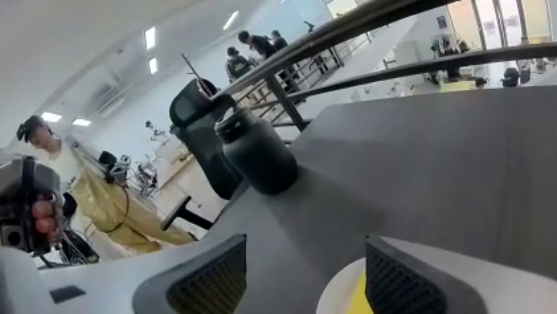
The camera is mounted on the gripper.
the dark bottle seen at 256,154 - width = 12.8 cm
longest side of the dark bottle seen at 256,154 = 21.9 cm
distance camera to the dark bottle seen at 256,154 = 43.1 cm
